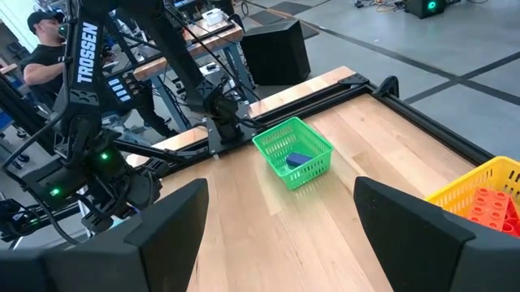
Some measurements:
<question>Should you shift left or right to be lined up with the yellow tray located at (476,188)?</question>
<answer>right</answer>
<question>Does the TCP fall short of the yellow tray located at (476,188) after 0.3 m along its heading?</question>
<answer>no</answer>
